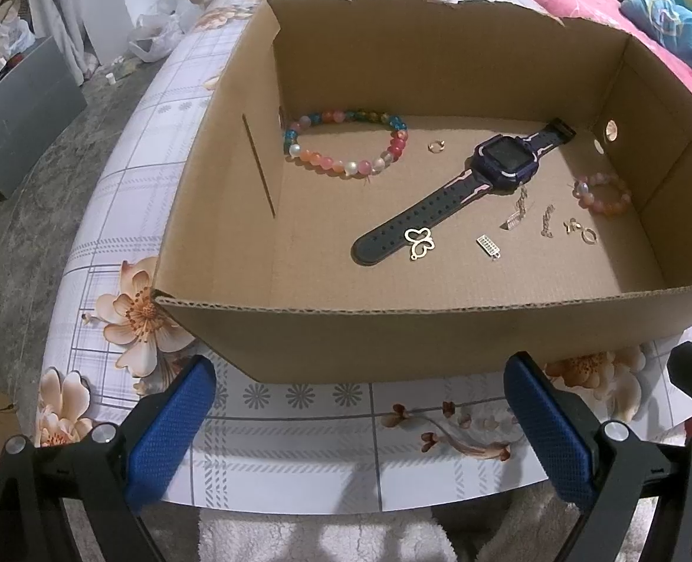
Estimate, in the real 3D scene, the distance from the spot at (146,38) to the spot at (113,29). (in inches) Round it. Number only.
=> 10
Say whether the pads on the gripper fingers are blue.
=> Yes, they are blue.
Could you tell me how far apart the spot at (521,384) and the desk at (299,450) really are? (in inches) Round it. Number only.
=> 5
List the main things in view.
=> A cardboard box holding a dark watch, two beaded bracelets and several small metal trinkets sits on a covered table, with two gripper fingers in front.
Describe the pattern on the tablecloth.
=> Large flowers and grid lines
